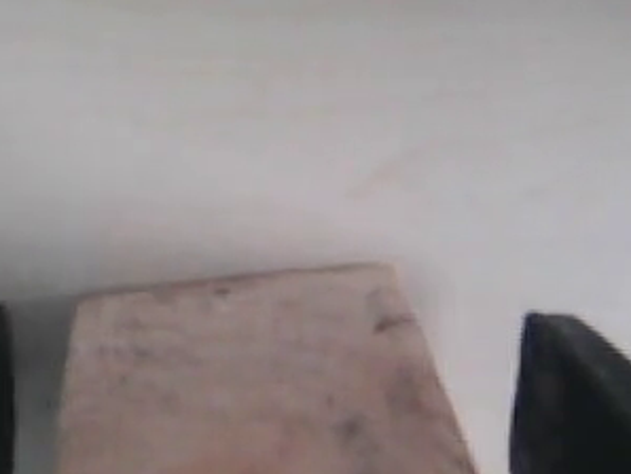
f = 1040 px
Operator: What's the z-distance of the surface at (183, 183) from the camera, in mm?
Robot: 120 mm
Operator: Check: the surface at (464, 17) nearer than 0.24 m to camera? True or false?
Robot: true
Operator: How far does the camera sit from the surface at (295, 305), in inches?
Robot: 4.8 in
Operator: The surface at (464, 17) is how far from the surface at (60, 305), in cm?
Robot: 5.8 cm
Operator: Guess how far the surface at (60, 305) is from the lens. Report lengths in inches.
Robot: 4.9 in
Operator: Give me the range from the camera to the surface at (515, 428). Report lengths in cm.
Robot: 12.3 cm
